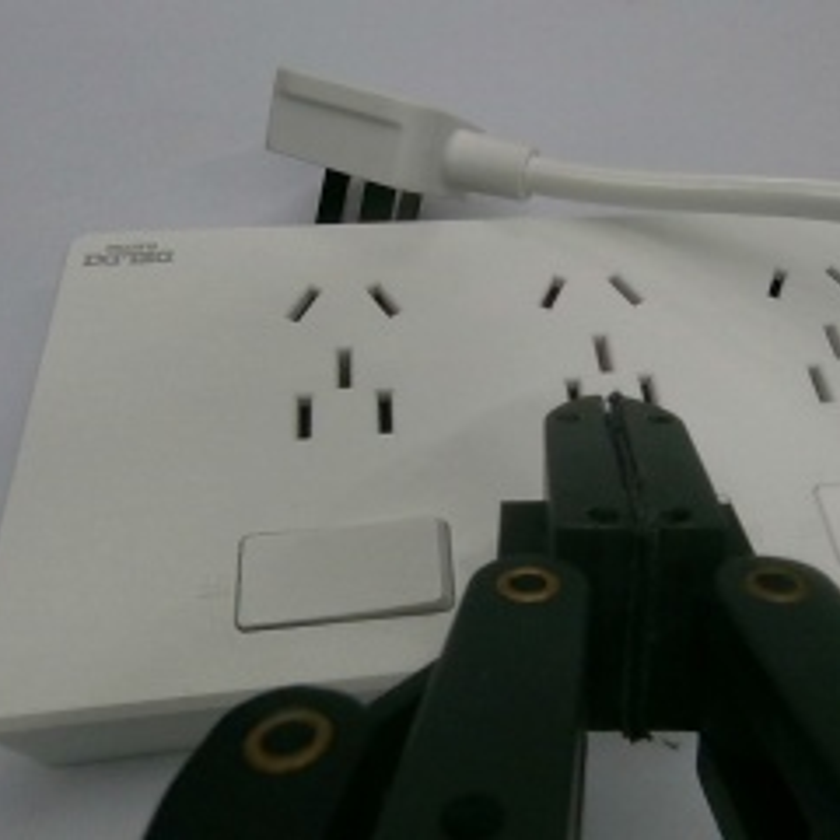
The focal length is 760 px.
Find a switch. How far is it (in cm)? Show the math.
Location: (355, 572)
Opposite edges: (240, 583), (449, 564)
Span in the image = √((449 − 240)² + (583 − 564)²) = 210 px
Real span ≈ 2.9 cm
Depth = focal length × real span ÷ span in the image = 760 × 2.9 ÷ 210 = 10.5 cm
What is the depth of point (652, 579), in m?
0.08
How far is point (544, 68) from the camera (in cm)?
21.5
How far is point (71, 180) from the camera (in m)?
0.18
